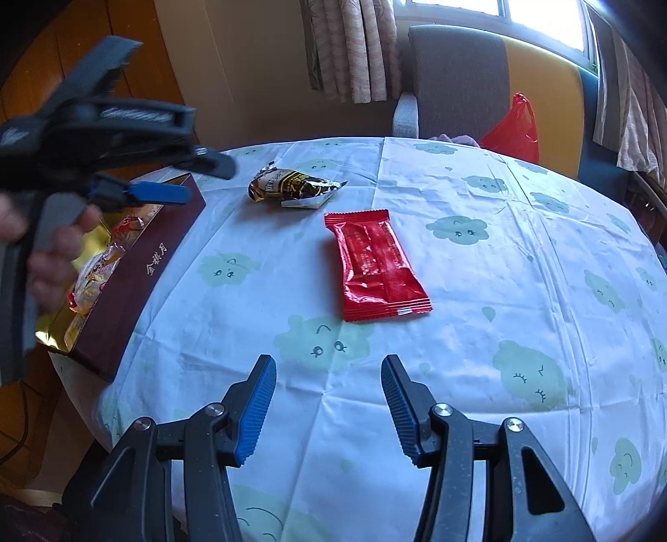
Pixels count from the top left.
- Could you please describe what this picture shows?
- A table with a patterned cloth holds two wrapped items and an open box, with dark gripper jaws in the foreground, a hand holding another gripper-like tool on the left, and a chair by a window behind.
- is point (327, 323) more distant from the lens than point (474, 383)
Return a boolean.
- True
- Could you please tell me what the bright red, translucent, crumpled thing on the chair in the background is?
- It looks like a red plastic bag.
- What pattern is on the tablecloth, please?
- It has green, cloud-like shapes, some with little faces, on a pale background.
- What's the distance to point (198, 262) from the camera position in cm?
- Maybe 24.6 cm.
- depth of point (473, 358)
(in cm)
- About 14.5 cm.
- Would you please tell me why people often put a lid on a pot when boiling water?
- A lid keeps the heat in, so the water boils sooner.
